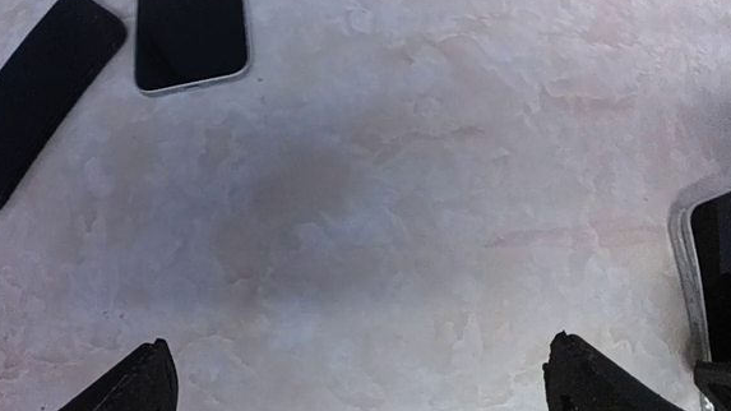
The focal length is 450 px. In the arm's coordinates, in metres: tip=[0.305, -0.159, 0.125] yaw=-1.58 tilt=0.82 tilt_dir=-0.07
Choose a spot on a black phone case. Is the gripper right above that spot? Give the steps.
Black phone case: at (13, 120)
Going straight down, the gripper lands at: (342, 339)
Gap right in the image: about -0.204 m
Gap up in the image: about 0.113 m
Image right, in the arm's axes = (cos(yaw), sin(yaw)) = (cos(-1.58), sin(-1.58)) = (-0.009, -1.000)
Image up, in the arm's axes = (-sin(yaw), cos(yaw)) = (1.000, -0.009)
Move = gap right * image right + gap up * image up = -0.204 * (-0.009, -1.000) + 0.113 * (1.000, -0.009) = (0.115, 0.203) m
New position = tip + move = (0.305, -0.159) + (0.115, 0.203) = (0.420, 0.044) m
Distance to move = sqrt(0.115^2 + 0.203^2) = 0.233 m
Lined up (within 0.02 m)? 0.233 >= 0.02, so no
